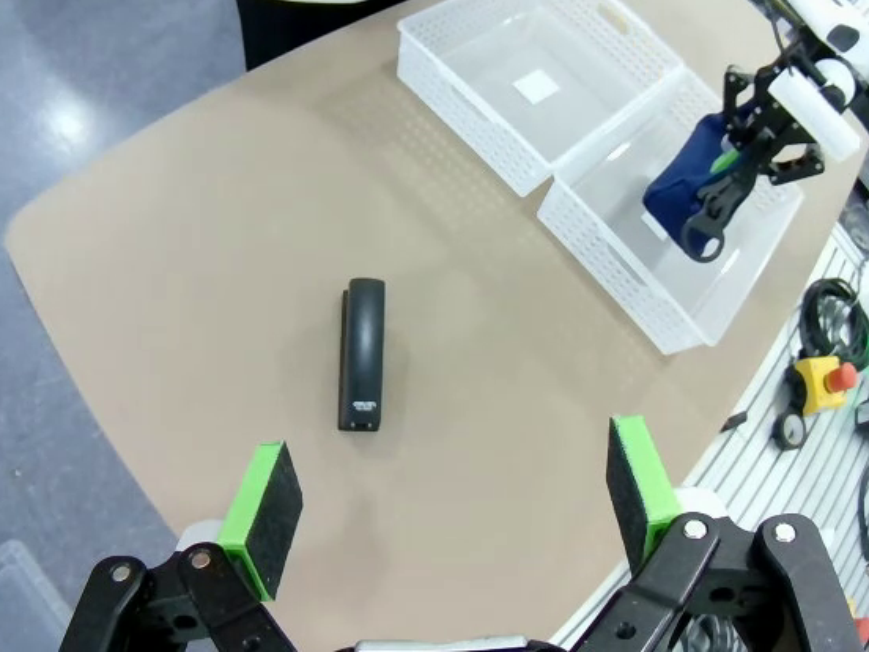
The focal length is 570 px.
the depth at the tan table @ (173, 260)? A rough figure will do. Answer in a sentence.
From where the picture was taken, the tan table is about 475 mm away.

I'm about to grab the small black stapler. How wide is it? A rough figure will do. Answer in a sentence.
In reality, the small black stapler is 33 mm wide.

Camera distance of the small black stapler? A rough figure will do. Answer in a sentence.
The small black stapler has a depth from the camera of 421 mm.

